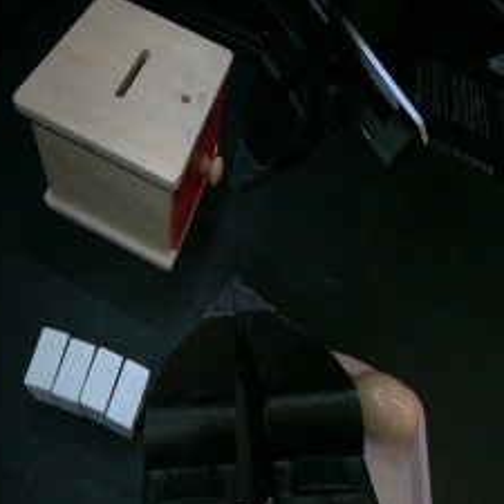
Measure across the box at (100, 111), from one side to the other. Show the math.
True size ≈ 14.9 cm
Opposite edges: (31, 77), (191, 157)
Size in the image = √((191 − 31)² + (157 − 77)²) = 179 px
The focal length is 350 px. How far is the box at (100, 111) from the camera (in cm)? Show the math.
Distance = focal length × true size / size in the image = 350 × 14.9 / 179 = 29.1 cm
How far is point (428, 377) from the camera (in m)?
0.37
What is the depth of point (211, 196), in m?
0.42
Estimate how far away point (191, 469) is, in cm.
7.1
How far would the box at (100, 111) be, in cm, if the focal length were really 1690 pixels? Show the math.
Distance = focal length × true size / size in the image = 1690 × 14.9 / 179 = 140.7 cm
